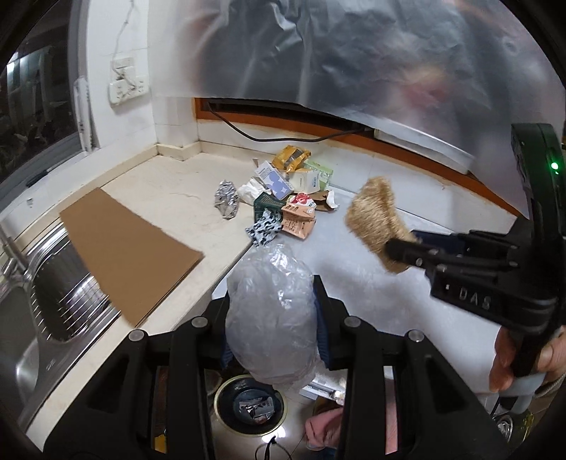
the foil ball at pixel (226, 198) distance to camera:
398 mm
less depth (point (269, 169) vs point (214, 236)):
point (214, 236)
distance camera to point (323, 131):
464 mm
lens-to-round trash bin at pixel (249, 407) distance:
561 mm
